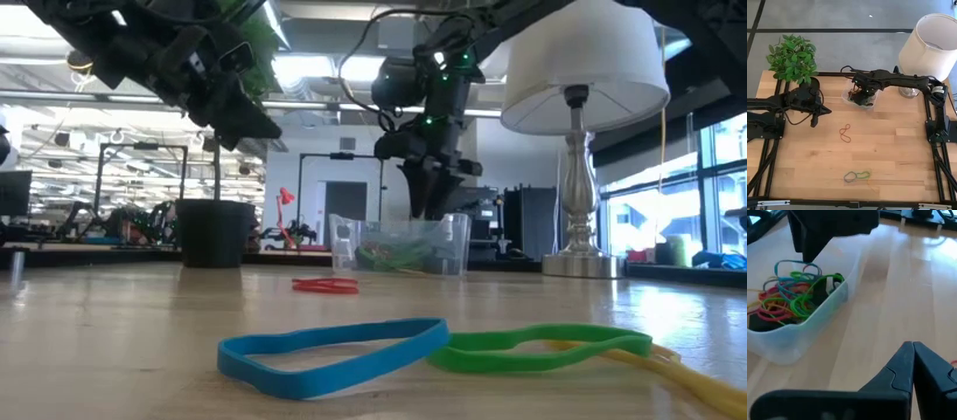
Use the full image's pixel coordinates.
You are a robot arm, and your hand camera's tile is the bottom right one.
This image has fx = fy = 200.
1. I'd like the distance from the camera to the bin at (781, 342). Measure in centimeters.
24.0
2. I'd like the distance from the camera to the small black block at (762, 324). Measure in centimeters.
27.6
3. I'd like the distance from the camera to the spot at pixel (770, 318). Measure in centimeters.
27.2
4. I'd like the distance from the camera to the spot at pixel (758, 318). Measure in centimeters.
28.0
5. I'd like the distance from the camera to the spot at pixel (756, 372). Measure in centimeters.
26.8
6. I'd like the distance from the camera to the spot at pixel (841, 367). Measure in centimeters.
26.8
